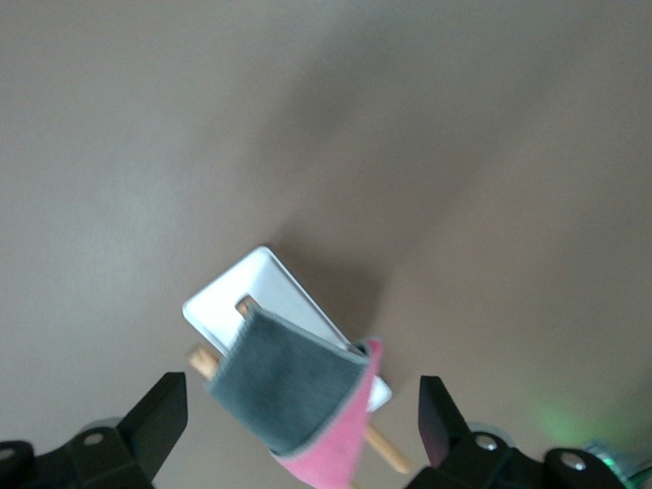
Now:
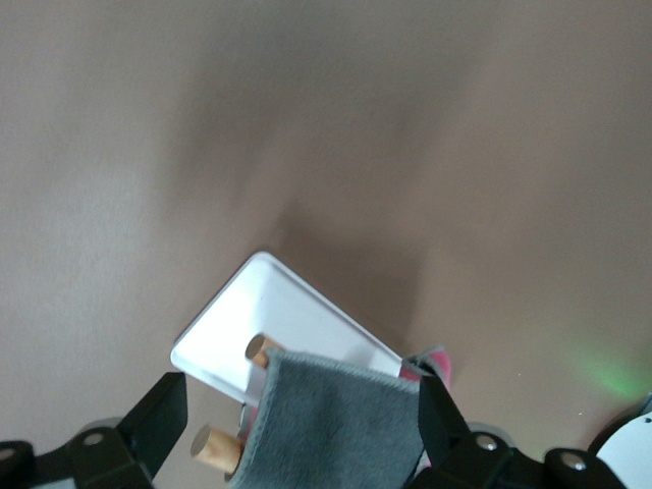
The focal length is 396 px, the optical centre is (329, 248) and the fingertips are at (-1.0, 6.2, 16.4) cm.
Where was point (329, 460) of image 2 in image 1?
[276, 390]
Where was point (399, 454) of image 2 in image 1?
[324, 399]
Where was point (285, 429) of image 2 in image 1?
[250, 358]
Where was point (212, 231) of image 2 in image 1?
[231, 225]
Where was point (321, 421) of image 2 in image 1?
[275, 362]
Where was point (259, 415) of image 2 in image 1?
[236, 345]
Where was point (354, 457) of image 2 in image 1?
[293, 393]
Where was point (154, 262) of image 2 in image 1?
[186, 238]
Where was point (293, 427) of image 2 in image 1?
[256, 359]
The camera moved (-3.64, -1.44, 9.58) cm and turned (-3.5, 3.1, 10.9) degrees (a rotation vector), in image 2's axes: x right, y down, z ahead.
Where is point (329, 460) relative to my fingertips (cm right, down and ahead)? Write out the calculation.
In image 1: (276, 390)
Lens distortion: small
With the camera's turn undone = (276, 390) rotated by (3.5, -3.1, -10.9) degrees = (281, 374)
Shift in y = 374 − 460 = -86 px
Pixels from centre = 374 − 248 = 126 px
Depth = (focal length × move down − pixels from centre × move ahead) ÷ shift = (396 × (-1.44) − 126 × 9.58) ÷ (-86) = (-570.24 − 1207.08) ÷ (-86) = -1777.32 ÷ (-86) = 20.7 cm
Right of the camera = (x − centre x) × depth ÷ focal length = (329 − 329) × 20.7 ÷ 396 = 0.0 cm
Down from the camera = (y − centre y) × depth ÷ focal length = (460 − 248) × 20.7 ÷ 396 = 11.1 cm
From the fingertips = (right, down, depth) − fingertips = (0.0, 11.1, 20.7) − (-1.0, 6.2, 16.4) = (1.0, 4.9, 4.3) cm
Between the fingers? no
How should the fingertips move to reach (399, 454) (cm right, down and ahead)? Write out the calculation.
In image 1: (324, 399)
Lens distortion: small
With the camera's turn undone = (324, 399) rotated by (3.5, -3.1, -10.9) degrees = (329, 372)
Shift in y = 372 − 454 = -82 px
Pixels from centre = 372 − 248 = 124 px
Depth = (focal length × move down − pixels from centre × move ahead) ÷ shift = (396 × (-1.44) − 124 × 9.58) ÷ (-82) = (-570.24 − 1187.92) ÷ (-82) = -1758.16 ÷ (-82) = 21.4 cm
Right of the camera ≈ 3.9 cm
Down from the camera ≈ 11.2 cm
From the fingertips = (right, down, depth) − fingertips = (3.9, 11.2, 21.4) − (-1.0, 6.2, 16.4) = (4.9, 5.0, 5.0) cm
Between the fingers? no
